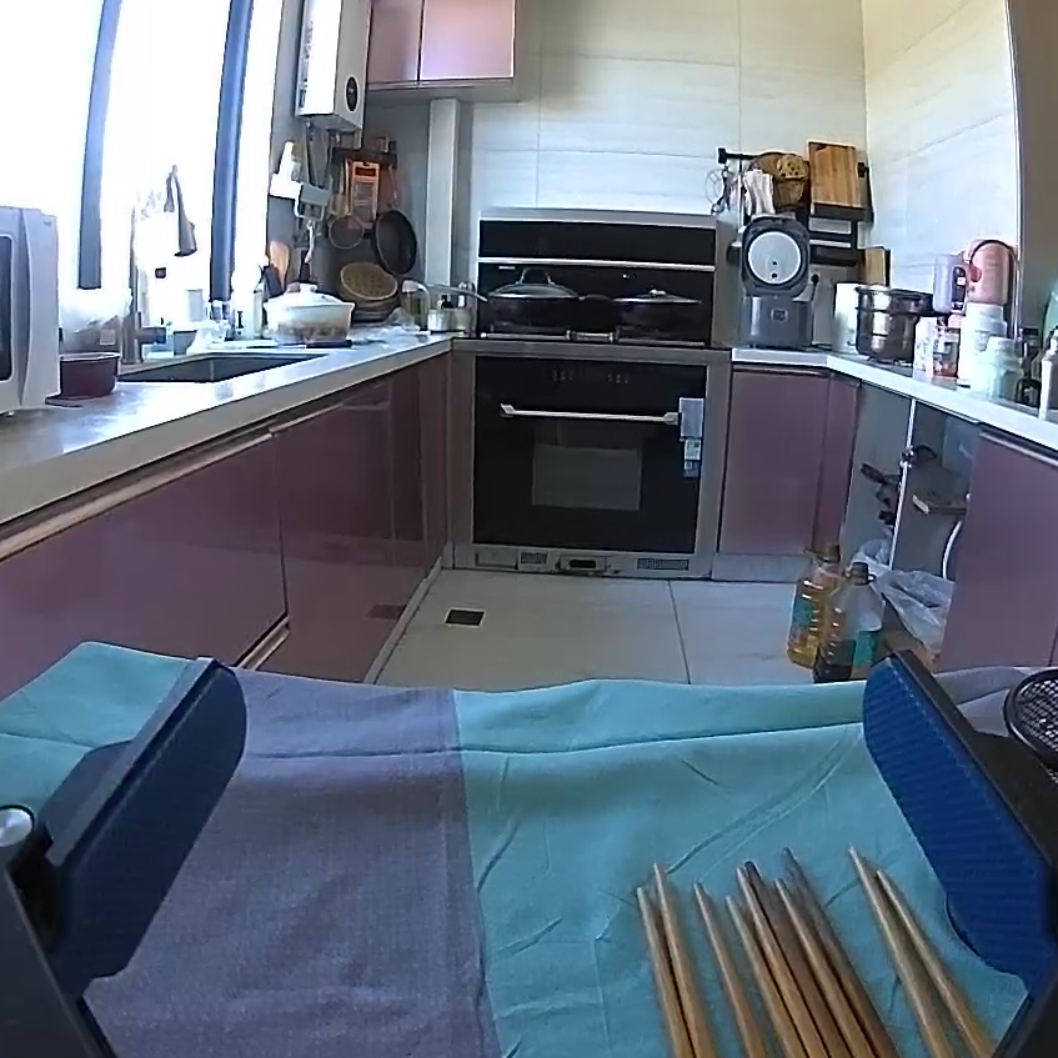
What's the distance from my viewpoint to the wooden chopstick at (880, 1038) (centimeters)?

17 cm.

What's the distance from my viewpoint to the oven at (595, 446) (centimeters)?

249 cm.

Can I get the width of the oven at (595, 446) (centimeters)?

I'd put it at 83 cm.

